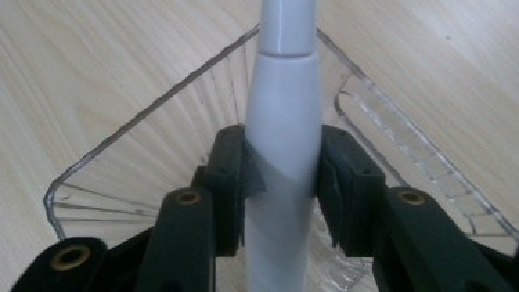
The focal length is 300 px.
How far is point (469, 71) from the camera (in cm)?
21.3
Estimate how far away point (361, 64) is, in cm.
21.4
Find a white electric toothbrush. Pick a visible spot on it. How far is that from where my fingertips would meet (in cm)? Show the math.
Where the fingertips would meet: at (276, 151), depth ≈ 11.2 cm
White electric toothbrush: at (283, 122), depth ≈ 8.1 cm
Forward = object depth - fingertip depth = 8.1 - 11.2 = -3.1 cm
Right of the fingertips ≈ -0.1 cm
Down from the fingertips ≈ -1.0 cm
Total distance = √(forward² + right² + down²) = √((-3.1)² + (-0.1)² + (-1.0)²) = 3.3 cm
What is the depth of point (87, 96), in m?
0.205
